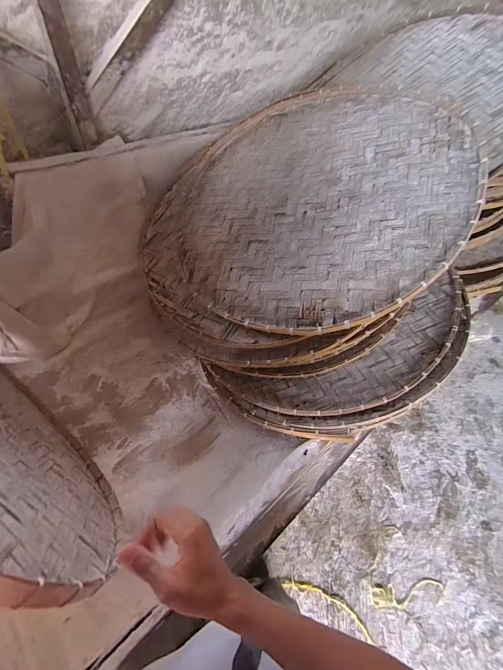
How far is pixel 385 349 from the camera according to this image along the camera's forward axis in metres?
0.747

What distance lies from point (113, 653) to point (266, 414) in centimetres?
47.6

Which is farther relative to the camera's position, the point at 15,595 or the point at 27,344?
the point at 27,344

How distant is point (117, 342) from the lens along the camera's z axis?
3.042 ft

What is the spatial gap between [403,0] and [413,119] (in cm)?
115.7

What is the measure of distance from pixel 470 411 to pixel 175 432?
60.90 inches

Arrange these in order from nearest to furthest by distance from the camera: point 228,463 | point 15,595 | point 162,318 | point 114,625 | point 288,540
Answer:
1. point 15,595
2. point 114,625
3. point 228,463
4. point 162,318
5. point 288,540

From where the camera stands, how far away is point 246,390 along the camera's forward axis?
31.03 inches

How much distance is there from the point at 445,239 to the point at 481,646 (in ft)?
4.692

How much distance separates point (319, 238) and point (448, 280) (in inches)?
13.86

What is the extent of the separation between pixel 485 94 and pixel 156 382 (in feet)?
3.848

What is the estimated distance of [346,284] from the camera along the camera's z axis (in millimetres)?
630

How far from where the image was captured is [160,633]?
53.3cm

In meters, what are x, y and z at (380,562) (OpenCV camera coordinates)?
(0.510, 0.899, 1.191)

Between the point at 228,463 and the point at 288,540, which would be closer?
the point at 228,463

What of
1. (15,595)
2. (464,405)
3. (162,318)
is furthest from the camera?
(464,405)

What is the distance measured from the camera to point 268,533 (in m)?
0.628

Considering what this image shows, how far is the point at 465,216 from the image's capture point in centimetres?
59.9

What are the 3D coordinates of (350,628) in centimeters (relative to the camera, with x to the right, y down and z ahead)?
(35.0, 103.8, 106.3)

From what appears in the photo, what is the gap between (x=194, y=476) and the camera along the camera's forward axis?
69.0 centimetres

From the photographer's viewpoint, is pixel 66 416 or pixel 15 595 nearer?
pixel 15 595

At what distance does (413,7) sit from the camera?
4.533ft

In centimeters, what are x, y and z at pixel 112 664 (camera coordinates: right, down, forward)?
(-20.8, 49.3, 45.0)
